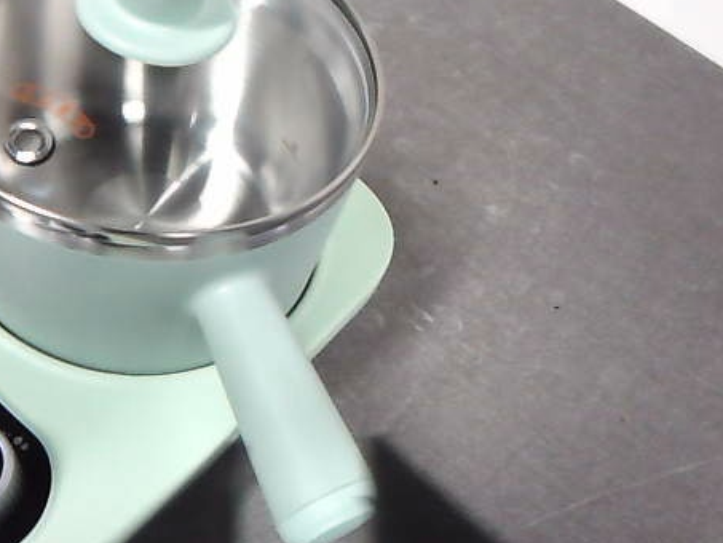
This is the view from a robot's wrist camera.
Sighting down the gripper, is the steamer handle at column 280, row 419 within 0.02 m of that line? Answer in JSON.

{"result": false}

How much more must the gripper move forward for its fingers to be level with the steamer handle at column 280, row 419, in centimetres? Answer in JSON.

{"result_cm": 7.7}

